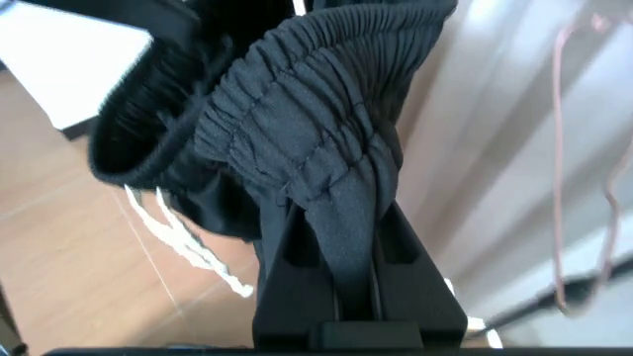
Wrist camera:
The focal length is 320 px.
Query: What is the distance between the camera and the point at <500, 287> in millimetres? Roughly is fine. Spell it out.
Result: One thousand six millimetres.
Query: Between the point at <494, 238> and the point at <30, 297>, how far is it in millimetres? Roughly is fine. Spell it out.
Result: One thousand five hundred ninety-nine millimetres.
Query: Give me the depth of the point at <78, 240>. Report lengths in millimetres. Roughly is fine. Spell it out.
Result: One thousand two hundred sixty-nine millimetres.
Query: Which is nearer in depth, the point at <496, 174> or the point at <30, 297>?
Result: The point at <496, 174>.
Query: Is the distance from the camera to the point at <494, 238> greater than the distance to the point at <146, 336>?
Result: No.
Query: What is the distance between the camera and the point at <202, 308> in millimetres? Roughly is fine. Spell it out.
Result: One thousand one hundred ninety-four millimetres.
